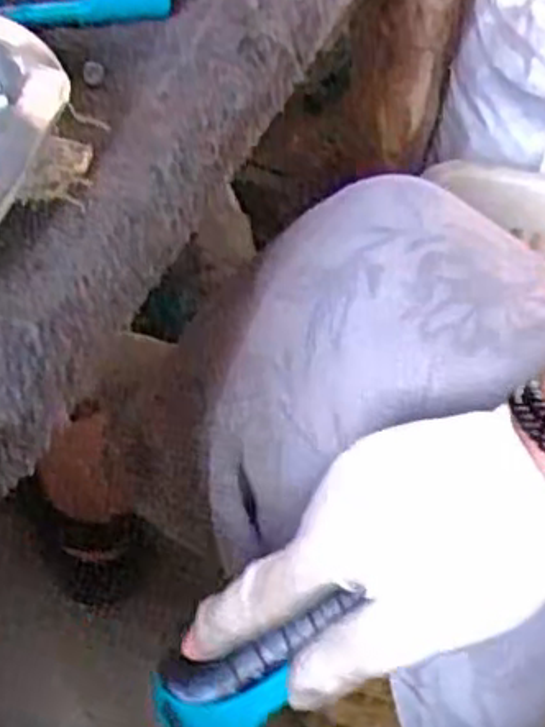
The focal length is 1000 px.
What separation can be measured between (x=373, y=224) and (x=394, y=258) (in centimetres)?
2.4

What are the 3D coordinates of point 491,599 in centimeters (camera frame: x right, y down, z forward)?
(7.3, 7.9, 33.9)

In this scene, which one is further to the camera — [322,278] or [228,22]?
[322,278]

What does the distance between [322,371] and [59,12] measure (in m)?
0.203

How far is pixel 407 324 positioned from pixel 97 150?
0.189 metres

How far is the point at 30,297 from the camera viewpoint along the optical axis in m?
0.264

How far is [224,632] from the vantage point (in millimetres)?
367

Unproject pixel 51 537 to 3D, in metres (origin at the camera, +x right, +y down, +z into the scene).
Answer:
(-0.182, 0.144, 0.813)

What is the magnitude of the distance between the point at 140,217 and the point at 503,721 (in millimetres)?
254

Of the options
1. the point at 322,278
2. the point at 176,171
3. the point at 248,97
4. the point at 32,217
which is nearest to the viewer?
the point at 32,217

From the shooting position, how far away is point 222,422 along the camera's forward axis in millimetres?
535

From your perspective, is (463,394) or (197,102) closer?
(197,102)

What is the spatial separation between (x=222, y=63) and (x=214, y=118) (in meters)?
0.021

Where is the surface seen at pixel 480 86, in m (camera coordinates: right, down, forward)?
(0.172, -0.231, 0.857)

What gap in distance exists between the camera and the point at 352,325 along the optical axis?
458mm

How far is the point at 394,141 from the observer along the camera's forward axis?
2.982 ft

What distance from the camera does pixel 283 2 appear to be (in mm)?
380

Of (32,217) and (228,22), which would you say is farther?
(228,22)

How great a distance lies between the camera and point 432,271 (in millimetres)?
454

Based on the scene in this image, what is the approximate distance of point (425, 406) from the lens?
440 millimetres

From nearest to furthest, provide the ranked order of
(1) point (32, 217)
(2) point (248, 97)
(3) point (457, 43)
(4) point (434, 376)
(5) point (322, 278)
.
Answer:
(1) point (32, 217), (2) point (248, 97), (4) point (434, 376), (5) point (322, 278), (3) point (457, 43)

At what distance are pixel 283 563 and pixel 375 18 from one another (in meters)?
0.542

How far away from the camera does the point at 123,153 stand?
0.303m
